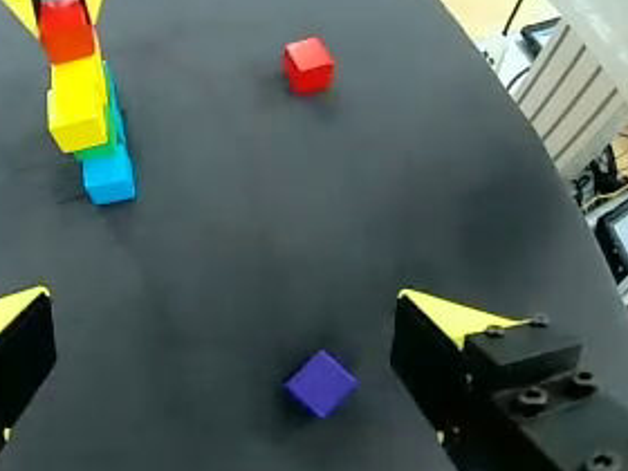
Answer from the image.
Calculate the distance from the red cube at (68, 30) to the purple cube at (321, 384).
about 26.1 cm
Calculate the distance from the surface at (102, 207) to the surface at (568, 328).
about 36.6 cm
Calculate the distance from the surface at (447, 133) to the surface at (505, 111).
about 7.0 cm
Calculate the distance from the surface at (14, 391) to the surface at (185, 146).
about 28.5 cm
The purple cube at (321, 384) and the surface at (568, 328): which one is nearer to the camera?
the purple cube at (321, 384)
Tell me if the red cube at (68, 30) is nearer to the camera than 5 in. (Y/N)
N
